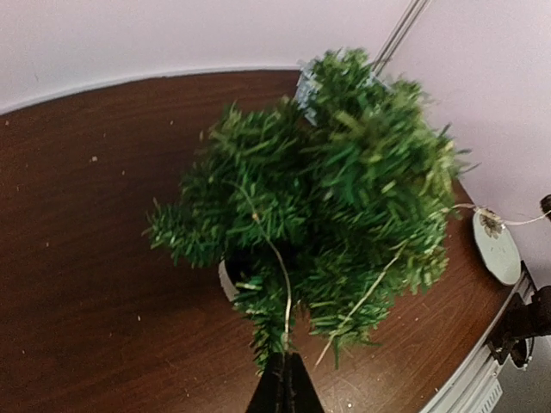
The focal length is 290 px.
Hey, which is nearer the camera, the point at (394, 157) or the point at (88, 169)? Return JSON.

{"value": "point at (394, 157)"}

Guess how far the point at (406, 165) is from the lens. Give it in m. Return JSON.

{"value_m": 0.120}

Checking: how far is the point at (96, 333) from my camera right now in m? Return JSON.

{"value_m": 0.254}

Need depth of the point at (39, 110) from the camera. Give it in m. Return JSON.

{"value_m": 0.357}

